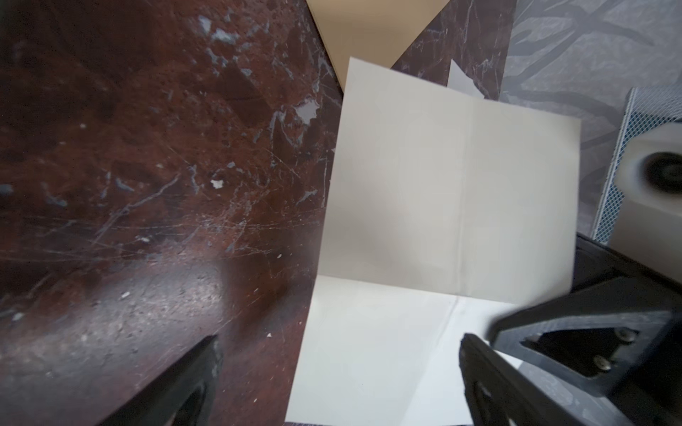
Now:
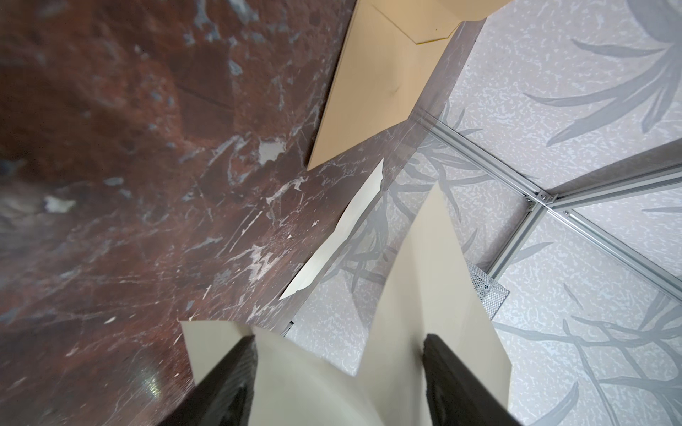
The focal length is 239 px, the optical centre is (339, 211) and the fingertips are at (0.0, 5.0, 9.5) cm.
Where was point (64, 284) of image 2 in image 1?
[243, 230]
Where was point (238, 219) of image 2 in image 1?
[319, 172]
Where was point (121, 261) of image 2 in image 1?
[261, 213]
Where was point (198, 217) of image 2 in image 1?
[288, 176]
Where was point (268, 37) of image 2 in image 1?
[251, 40]
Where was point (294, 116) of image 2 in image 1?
[307, 77]
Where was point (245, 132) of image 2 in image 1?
[279, 106]
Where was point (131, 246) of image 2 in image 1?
[261, 203]
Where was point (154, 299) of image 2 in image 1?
[298, 242]
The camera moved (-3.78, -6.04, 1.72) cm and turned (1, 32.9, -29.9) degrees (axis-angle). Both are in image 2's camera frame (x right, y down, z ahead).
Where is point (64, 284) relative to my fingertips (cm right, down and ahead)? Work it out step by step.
Match in image 1: (243, 230)
Lens distortion: small
Corrected for the turn = (243, 230) rotated by (-1, -32.9, 29.9) degrees = (15, 116)
Disparity in y = 116 - 284 = -168 px
Pixels from centre = 116 - 211 = -95 px
Depth = (focal length · move down - pixels from centre · move ahead) / disparity = (239 · (-6.04) - (-95) · 1.72) / (-168) = (-1443.56 - (-163.4)) / (-168) = -1280.16 / (-168) = 7.6 cm
Right of the camera = (x - centre x) · depth / focal length = (64 - 339) · 7.6 / 239 = -8.7 cm
Down from the camera = (y - centre y) · depth / focal length = (284 - 211) · 7.6 / 239 = 2.3 cm
From the fingertips = (right, down, depth) - fingertips = (-8.7, 2.3, 7.6) - (0.0, 5.0, 9.5) = (-8.7, -2.7, -1.9) cm
Between the fingers? no
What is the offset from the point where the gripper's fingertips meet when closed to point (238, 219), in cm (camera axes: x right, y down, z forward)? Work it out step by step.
Match in image 1: (319, 172)
Lens distortion: small
Corrected for the turn = (319, 172) rotated by (-1, -32.9, 29.9) degrees = (193, 122)
Disparity in y = 122 - 219 = -97 px
Pixels from centre = 122 - 211 = -89 px
Depth = (focal length · move down - pixels from centre · move ahead) / disparity = (239 · (-6.04) - (-89) · 1.72) / (-97) = (-1443.56 - (-153.08)) / (-97) = -1290.48 / (-97) = 13.3 cm
Right of the camera = (x - centre x) · depth / focal length = (238 - 339) · 13.3 / 239 = -5.6 cm
Down from the camera = (y - centre y) · depth / focal length = (219 - 211) · 13.3 / 239 = 0.4 cm
From the fingertips = (right, down, depth) - fingertips = (-5.6, 0.4, 13.3) - (0.0, 5.0, 9.5) = (-5.6, -4.6, 3.8) cm
Between the fingers? no
